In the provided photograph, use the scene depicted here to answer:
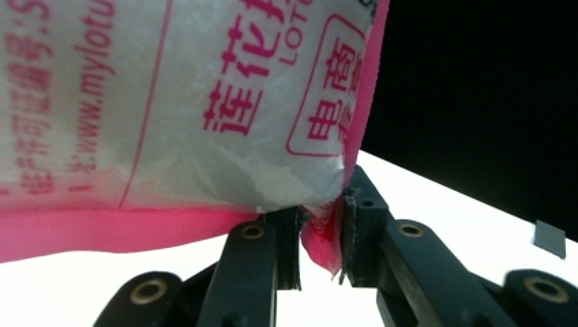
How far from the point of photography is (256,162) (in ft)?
0.211

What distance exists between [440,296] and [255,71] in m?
0.051

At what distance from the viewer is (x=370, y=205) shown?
0.251ft

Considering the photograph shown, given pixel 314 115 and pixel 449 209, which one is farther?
pixel 449 209

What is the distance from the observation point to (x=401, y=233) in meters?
0.070

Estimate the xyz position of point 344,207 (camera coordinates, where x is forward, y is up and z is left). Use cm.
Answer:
(7.9, -1.2, -1.5)

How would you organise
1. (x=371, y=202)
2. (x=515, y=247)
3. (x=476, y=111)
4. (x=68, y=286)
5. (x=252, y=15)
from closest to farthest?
(x=252, y=15) < (x=371, y=202) < (x=68, y=286) < (x=515, y=247) < (x=476, y=111)

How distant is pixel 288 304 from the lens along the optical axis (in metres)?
0.160

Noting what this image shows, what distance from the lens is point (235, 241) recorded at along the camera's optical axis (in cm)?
6.7

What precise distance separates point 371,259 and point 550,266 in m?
0.224

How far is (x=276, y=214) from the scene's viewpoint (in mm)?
78

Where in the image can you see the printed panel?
[171,102]

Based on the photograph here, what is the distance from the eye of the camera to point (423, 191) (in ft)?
0.930

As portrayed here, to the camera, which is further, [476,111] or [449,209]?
[476,111]

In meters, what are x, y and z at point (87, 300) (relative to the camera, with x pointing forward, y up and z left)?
(0.146, -0.068, 0.100)

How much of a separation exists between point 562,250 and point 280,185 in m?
0.278

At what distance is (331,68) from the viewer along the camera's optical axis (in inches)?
2.36

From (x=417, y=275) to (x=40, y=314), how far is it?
6.68 inches
